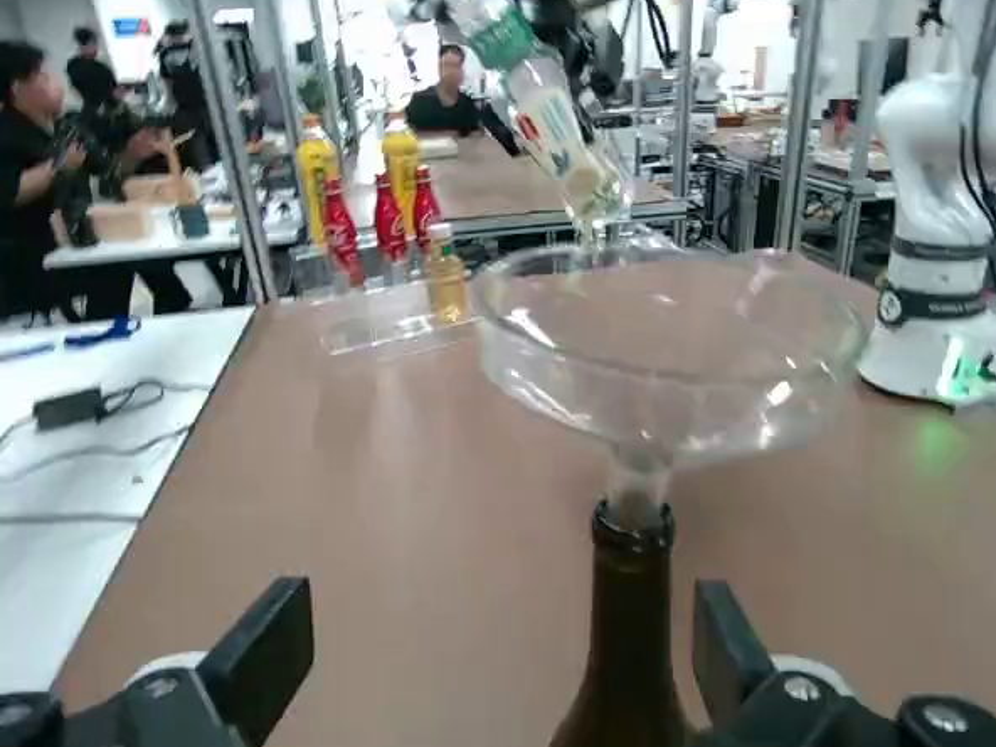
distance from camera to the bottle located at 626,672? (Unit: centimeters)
I'd estimate 25.2 cm.
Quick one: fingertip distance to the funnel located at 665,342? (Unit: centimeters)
Estimated at 10.7 cm.
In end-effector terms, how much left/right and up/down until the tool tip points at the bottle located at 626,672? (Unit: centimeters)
Just 4.0 cm to the right and 7.5 cm down.
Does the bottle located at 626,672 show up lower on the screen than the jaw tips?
Yes.
